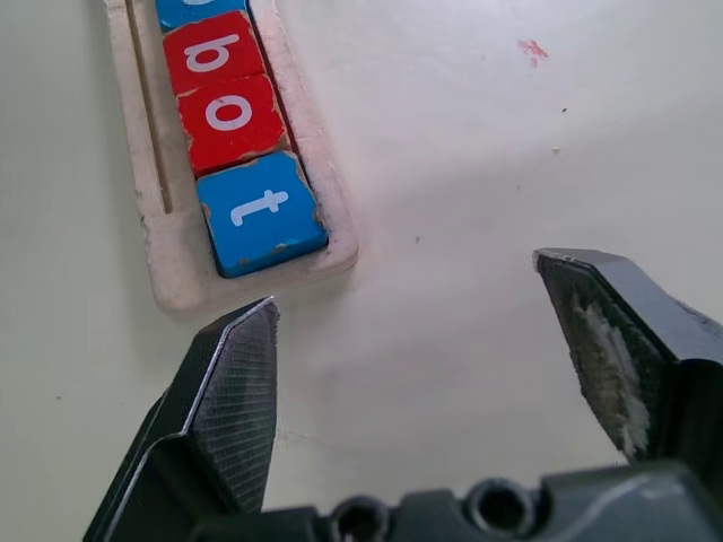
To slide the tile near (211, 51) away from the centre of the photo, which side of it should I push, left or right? Right.
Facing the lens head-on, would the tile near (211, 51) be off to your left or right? Right.
